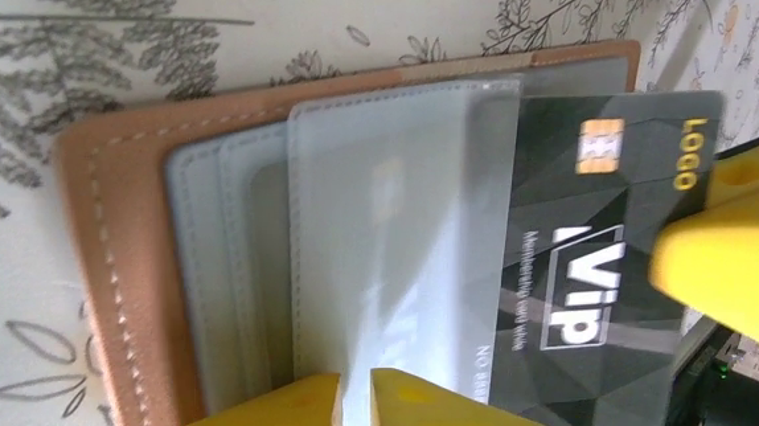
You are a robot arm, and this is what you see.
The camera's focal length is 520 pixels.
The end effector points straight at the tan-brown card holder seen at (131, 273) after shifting 3 cm left and 3 cm up.
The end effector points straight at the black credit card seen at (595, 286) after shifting 5 cm right and 1 cm up.
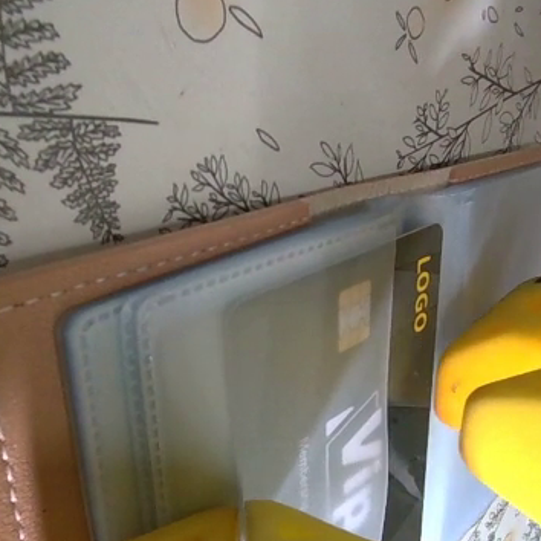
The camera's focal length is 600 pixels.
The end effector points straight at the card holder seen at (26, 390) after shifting 3 cm left and 3 cm up.
